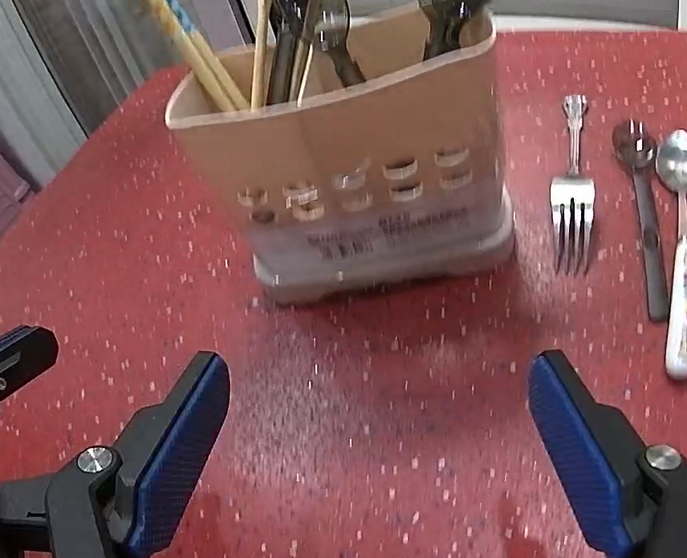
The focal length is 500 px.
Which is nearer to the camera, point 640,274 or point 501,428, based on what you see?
point 501,428

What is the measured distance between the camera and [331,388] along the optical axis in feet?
0.825

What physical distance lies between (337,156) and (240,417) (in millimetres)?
145

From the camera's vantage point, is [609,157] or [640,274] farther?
[609,157]

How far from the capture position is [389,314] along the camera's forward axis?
0.891ft

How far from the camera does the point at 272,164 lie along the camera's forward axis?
22.0 centimetres

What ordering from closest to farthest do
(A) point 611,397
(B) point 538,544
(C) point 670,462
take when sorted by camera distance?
(C) point 670,462 < (B) point 538,544 < (A) point 611,397

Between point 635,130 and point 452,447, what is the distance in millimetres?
246

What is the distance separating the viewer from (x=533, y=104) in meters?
0.359

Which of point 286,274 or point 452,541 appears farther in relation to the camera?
point 286,274

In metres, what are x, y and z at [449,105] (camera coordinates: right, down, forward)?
(0.043, -0.072, 0.193)

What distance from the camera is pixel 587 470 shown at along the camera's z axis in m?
0.079

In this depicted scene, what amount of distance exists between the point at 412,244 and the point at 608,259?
11.2 cm

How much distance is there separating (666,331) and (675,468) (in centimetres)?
17.5

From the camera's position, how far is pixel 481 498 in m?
0.193

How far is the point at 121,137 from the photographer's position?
1.809 feet

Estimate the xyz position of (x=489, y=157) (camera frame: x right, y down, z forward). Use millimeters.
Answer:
(68, -56, 219)

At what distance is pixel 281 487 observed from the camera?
222 mm

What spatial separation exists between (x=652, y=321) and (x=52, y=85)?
4.016 ft

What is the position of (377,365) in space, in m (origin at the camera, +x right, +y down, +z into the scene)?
(0.017, 0.045, 0.252)

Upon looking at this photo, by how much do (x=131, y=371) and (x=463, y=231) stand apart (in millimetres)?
222

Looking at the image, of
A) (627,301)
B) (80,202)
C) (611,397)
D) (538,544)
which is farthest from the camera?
(80,202)

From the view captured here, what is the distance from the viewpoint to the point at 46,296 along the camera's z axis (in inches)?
14.96
